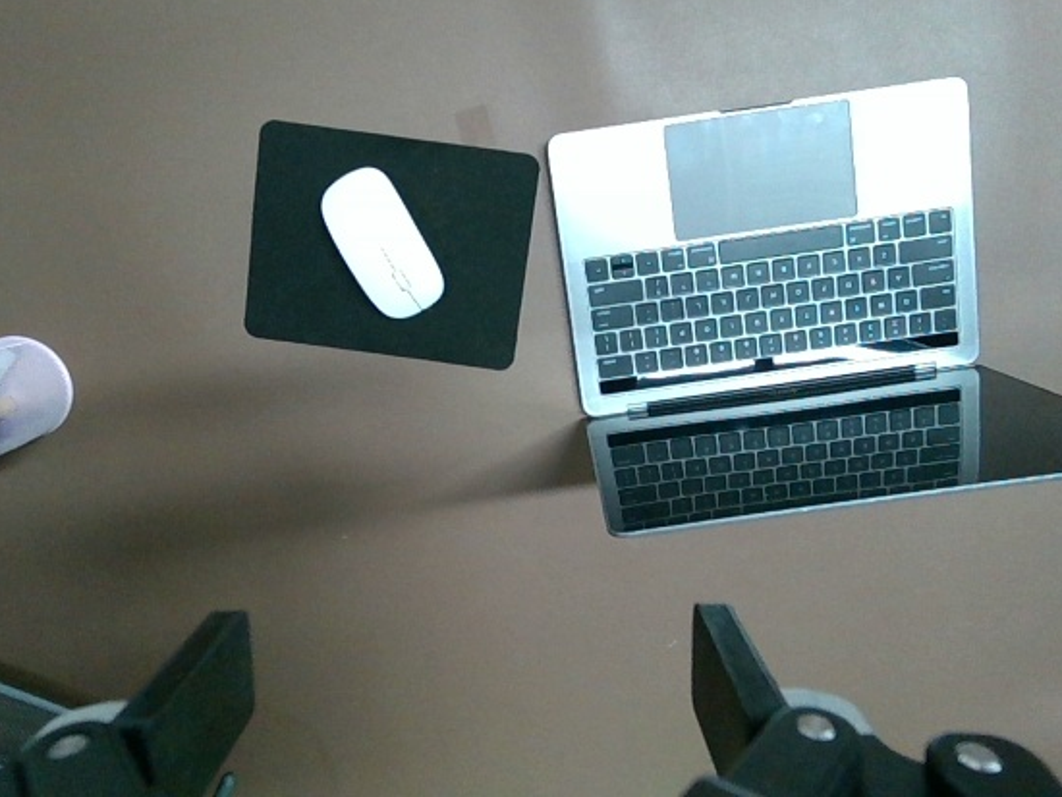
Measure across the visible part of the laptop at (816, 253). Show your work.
True size ~ 29.9 cm
Opposite edges: (566, 289), (971, 231)
Size in the image = sqrt((971 - 566)**2 + (289 - 231)**2) = 409 px
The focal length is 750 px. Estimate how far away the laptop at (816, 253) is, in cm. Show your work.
Distance from the camera = focal length * true size / size in the image = 750 * 29.9 / 409 = 54.8 cm
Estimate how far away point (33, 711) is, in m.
0.587
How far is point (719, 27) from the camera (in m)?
0.528
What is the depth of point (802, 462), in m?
0.426
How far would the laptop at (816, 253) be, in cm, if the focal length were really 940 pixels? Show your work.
Distance from the camera = focal length * true size / size in the image = 940 * 29.9 / 409 = 68.7 cm
